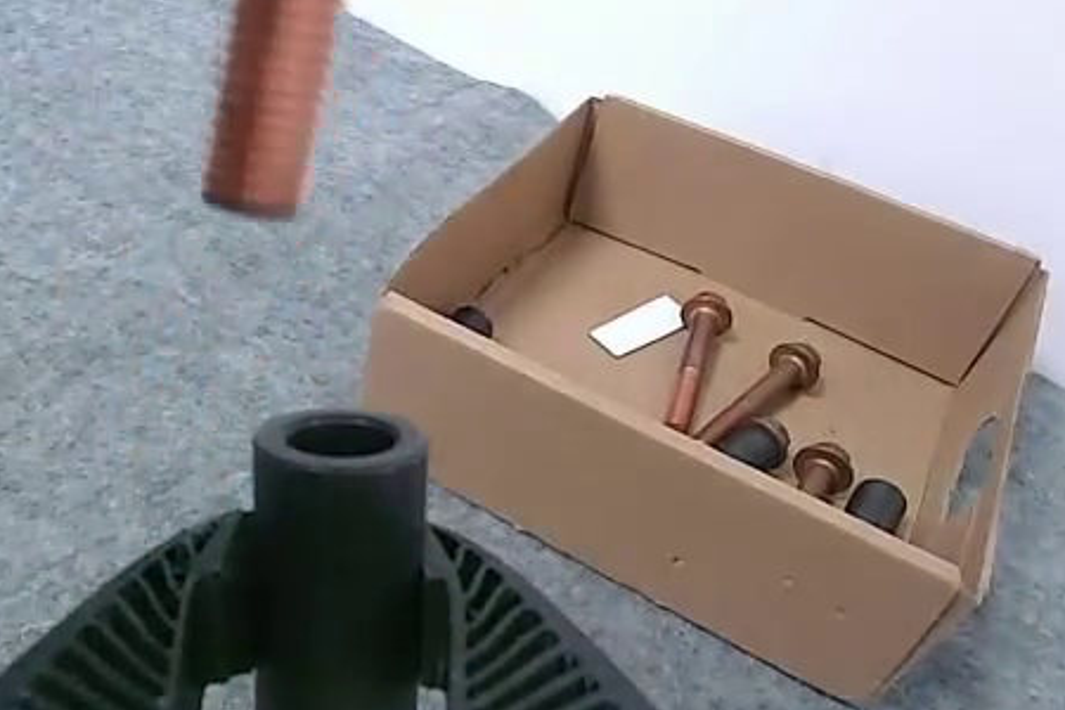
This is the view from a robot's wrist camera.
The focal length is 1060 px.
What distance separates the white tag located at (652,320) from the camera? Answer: 45.0 centimetres
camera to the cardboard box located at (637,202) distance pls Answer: 47.5 centimetres
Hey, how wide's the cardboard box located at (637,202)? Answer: 19.9 centimetres
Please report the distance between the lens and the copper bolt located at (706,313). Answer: 43.7 centimetres
